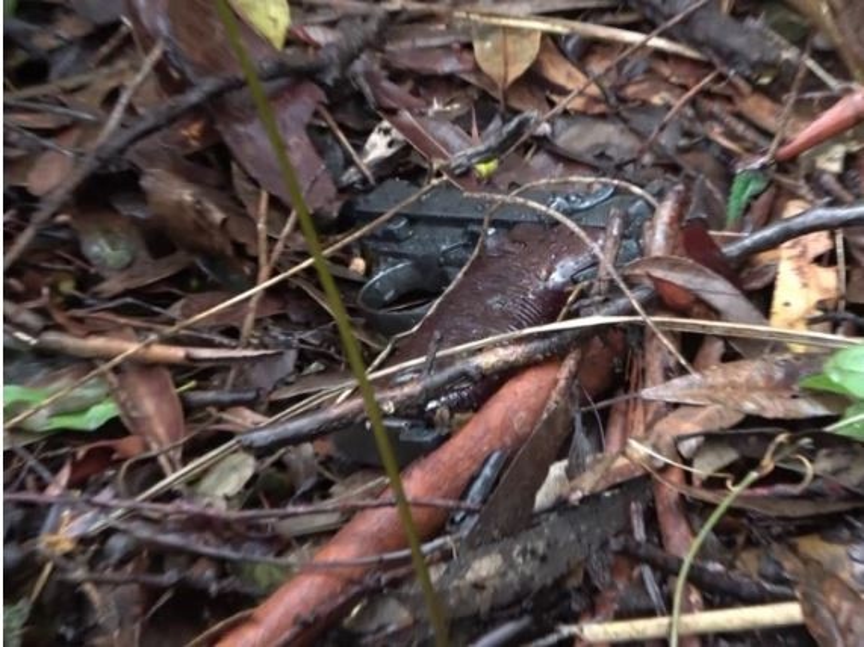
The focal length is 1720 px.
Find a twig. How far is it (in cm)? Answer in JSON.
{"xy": [135, 349], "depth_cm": 88.3}
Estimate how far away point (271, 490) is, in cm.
85.5
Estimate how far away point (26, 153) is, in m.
0.95
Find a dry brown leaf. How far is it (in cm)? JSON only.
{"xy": [754, 387], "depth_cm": 82.9}
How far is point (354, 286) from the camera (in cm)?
95.7
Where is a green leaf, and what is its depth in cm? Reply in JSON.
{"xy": [58, 414], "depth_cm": 86.5}
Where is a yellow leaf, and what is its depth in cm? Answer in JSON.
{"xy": [802, 278], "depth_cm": 88.0}
